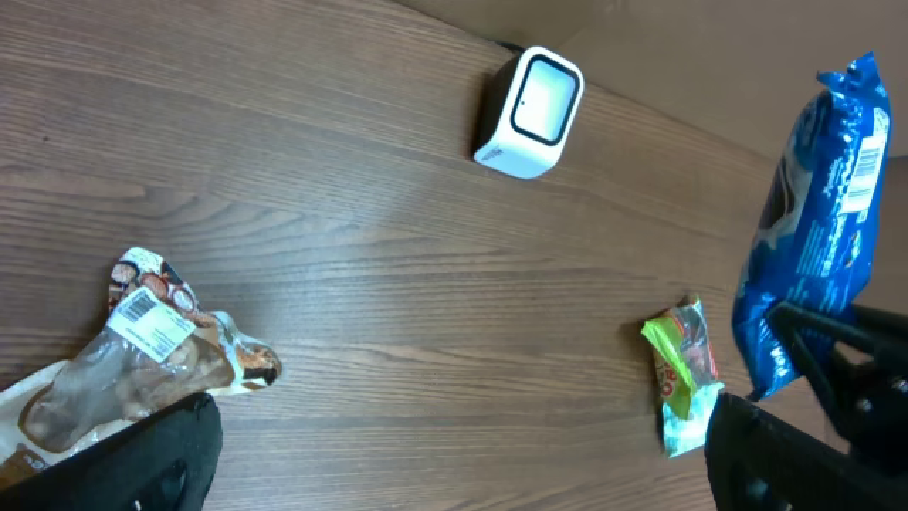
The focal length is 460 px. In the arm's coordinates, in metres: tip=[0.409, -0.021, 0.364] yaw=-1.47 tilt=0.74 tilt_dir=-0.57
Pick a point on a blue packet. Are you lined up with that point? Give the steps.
Blue packet: at (809, 263)
Spot straight below the gripper: (252, 327)
Offset right in the image ≈ 0.242 m
Offset up in the image ≈ 0.047 m
Image right, in the arm's axes = (cos(yaw), sin(yaw)) = (cos(-1.47), sin(-1.47)) = (0.101, -0.995)
Image up, in the arm's axes = (-sin(yaw), cos(yaw)) = (0.995, 0.101)
Move = offset right * image right + offset up * image up = 0.242 * (0.101, -0.995) + 0.047 * (0.995, 0.101) = (0.071, -0.236) m
Target = tip + move = (0.409, -0.021) + (0.071, -0.236) = (0.480, -0.257) m
Distance to move = sqrt(0.071^2 + (-0.236)^2) = 0.246 m
Lined up (within 0.02 m)? 0.246 >= 0.02, so no
